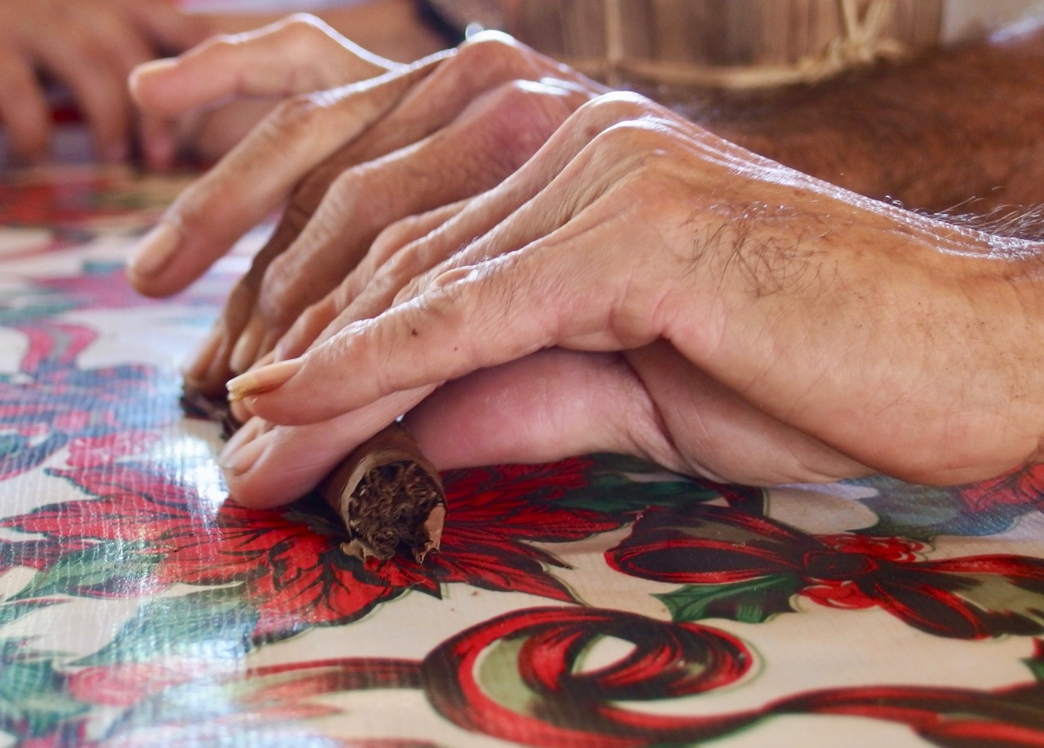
Operator: In this picture, how far from the camera is the cigar at [368, 489], in millimeters? Digits only.
Robot: 301
